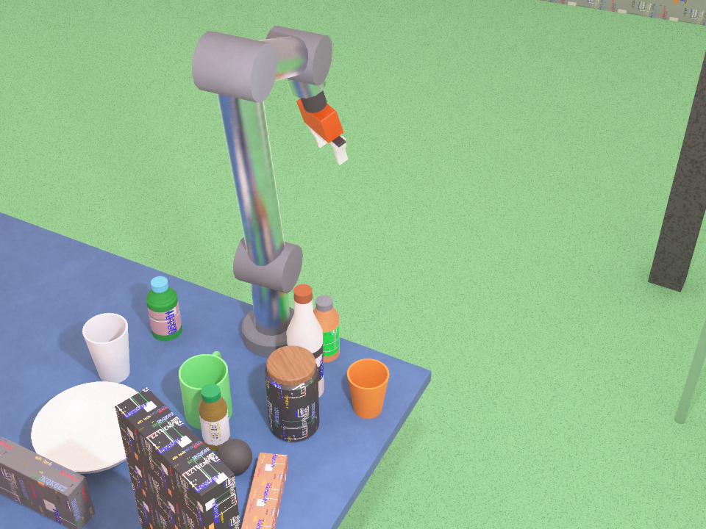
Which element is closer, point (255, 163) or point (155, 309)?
point (255, 163)

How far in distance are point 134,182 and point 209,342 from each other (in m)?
1.79

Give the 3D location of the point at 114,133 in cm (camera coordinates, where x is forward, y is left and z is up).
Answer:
(377.3, 88.4, 48.7)

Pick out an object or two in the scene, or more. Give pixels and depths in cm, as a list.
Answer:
- bottle [163, 310]: 182.1 cm
- bowl [82, 427]: 170.6 cm

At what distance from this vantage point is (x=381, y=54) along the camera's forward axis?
423.2 cm

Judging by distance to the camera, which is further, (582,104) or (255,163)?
(582,104)

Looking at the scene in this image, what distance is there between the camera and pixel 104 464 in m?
1.64

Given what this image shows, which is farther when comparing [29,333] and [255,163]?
[29,333]

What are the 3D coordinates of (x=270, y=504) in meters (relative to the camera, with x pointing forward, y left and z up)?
(1.550, 0.126, -0.366)

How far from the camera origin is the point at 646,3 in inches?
175.58

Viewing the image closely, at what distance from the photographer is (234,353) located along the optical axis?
1845 millimetres

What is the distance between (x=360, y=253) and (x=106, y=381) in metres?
1.60

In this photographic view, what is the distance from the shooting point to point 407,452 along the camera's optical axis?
2629mm

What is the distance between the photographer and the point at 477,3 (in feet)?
15.08

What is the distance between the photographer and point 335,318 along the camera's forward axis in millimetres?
1780

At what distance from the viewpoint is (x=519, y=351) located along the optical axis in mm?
2909

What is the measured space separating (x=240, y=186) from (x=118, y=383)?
0.41m

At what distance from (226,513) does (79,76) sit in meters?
3.12
